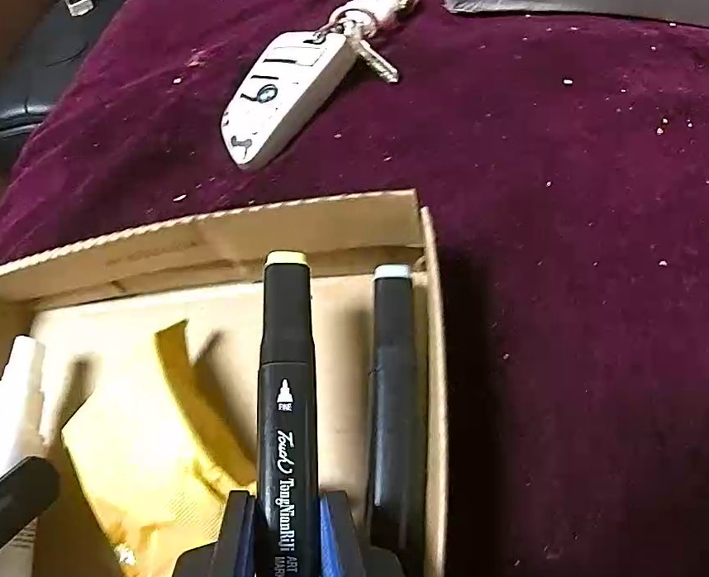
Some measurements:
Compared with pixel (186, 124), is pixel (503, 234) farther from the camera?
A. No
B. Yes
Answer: A
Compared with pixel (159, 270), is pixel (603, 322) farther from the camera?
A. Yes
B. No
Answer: B
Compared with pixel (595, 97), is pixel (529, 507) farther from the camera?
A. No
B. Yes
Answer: A
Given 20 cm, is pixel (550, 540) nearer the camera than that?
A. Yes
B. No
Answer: A
